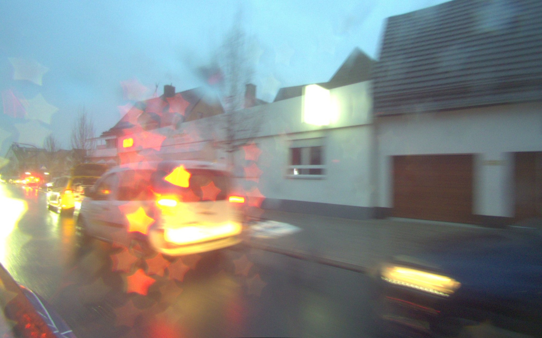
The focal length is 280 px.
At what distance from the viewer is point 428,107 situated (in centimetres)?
878

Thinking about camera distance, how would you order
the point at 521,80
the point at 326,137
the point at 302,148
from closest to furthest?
the point at 521,80 → the point at 326,137 → the point at 302,148

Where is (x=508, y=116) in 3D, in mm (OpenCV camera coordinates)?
(6676, -1394, 7789)

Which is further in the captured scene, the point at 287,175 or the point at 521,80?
the point at 287,175

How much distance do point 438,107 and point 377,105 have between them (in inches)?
70.7

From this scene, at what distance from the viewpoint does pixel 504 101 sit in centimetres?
785

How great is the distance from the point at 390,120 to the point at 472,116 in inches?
88.5

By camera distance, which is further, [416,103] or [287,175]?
[287,175]

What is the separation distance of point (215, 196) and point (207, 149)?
10749mm

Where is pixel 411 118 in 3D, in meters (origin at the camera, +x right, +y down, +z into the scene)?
(4.71, -1.57, 9.17)

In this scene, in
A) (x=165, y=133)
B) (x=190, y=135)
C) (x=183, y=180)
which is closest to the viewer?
(x=183, y=180)

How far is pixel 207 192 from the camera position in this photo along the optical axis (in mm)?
4911

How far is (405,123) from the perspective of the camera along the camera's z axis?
30.4 ft

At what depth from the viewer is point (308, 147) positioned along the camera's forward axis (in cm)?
1139

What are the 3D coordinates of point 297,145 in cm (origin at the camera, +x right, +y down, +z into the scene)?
(128, -92, 1175)

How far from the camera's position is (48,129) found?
40022 millimetres

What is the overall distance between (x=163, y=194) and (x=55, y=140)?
138ft

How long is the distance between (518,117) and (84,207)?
11.1 m

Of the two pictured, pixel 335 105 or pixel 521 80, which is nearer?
pixel 521 80

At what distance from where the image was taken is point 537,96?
743 centimetres

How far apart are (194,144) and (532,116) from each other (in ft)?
46.6

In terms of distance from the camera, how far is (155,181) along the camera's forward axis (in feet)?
16.3

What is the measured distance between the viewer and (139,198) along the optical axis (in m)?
4.60
